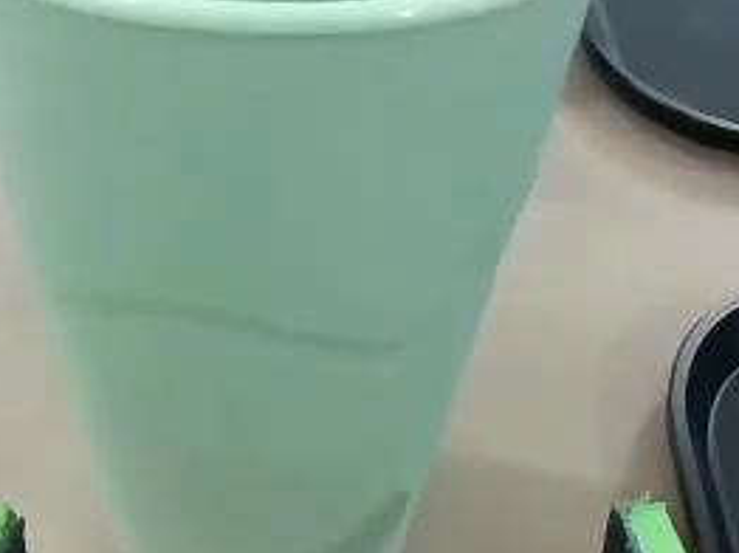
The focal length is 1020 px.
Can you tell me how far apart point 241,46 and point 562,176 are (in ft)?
0.849

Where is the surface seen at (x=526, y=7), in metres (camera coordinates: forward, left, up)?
(0.102, -0.016, 0.028)

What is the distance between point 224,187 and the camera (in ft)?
0.351

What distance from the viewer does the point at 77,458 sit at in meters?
0.243

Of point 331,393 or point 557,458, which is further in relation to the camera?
point 557,458

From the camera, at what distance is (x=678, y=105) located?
353 mm

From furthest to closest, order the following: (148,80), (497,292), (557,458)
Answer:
(497,292) → (557,458) → (148,80)

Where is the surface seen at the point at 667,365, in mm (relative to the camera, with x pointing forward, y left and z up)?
(282, -85, -25)

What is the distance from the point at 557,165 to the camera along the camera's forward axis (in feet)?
1.125

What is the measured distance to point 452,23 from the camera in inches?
3.81

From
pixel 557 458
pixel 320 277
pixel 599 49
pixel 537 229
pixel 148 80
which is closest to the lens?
pixel 148 80

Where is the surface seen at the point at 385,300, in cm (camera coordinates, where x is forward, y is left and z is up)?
(12.8, -0.2, -0.3)

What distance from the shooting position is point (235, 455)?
0.150 meters

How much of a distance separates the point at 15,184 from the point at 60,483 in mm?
132

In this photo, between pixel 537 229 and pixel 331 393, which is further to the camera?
pixel 537 229

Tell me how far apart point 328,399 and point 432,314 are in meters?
0.019

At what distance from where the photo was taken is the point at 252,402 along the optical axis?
13.8cm

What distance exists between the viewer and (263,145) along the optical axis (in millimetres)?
102

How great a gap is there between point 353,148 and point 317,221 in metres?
0.011

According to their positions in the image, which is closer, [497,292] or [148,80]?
[148,80]

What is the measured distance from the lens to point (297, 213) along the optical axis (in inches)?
4.35

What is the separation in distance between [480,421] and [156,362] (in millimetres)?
142

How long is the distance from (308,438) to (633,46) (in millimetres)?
300
